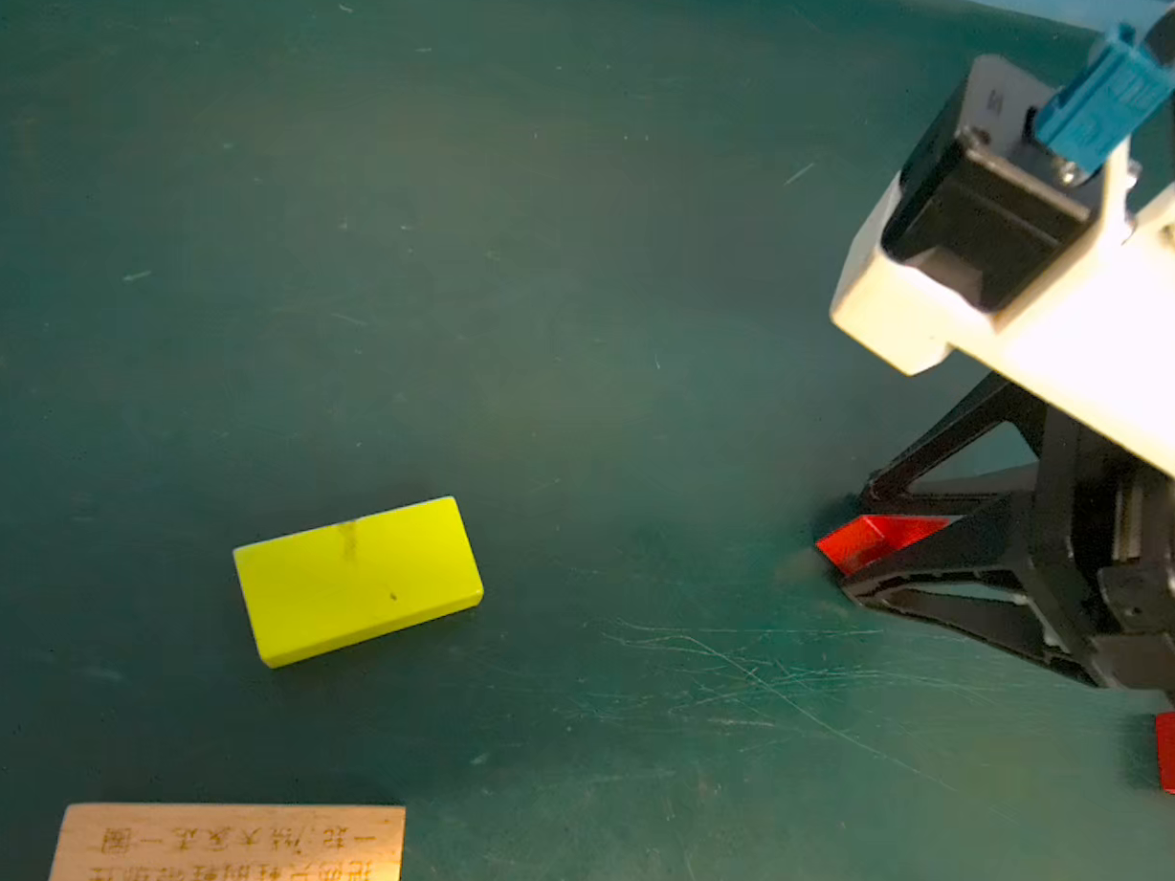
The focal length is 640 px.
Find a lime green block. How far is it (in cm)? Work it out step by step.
Location: (338, 583)
Opposite edges: (343, 523), (375, 636)
Span in pixels = √((375 − 343)² + (636 − 523)²) = 117 px
Real span ≈ 3.1 cm
Distance = focal length × real span / span in pixels = 640 × 3.1 / 117 = 17.0 cm
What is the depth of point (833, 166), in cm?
28.5
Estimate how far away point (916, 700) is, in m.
0.226
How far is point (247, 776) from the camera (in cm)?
16.5
